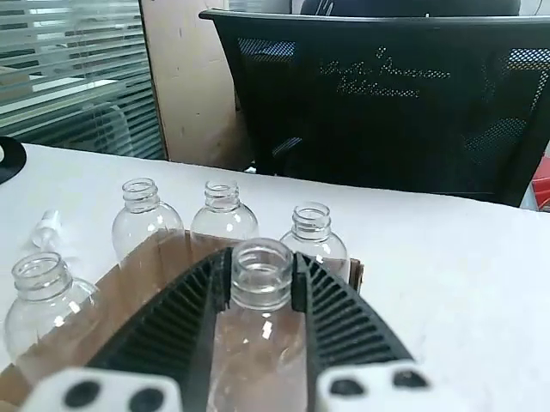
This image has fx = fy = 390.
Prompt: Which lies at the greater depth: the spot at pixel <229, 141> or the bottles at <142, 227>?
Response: The spot at pixel <229, 141>

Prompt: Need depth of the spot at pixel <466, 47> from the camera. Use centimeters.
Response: Approximately 50 centimeters

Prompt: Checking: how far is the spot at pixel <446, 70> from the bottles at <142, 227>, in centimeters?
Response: Approximately 47 centimeters

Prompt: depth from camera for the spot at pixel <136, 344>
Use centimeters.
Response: Approximately 9 centimeters

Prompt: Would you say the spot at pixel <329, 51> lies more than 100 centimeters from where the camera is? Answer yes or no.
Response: No

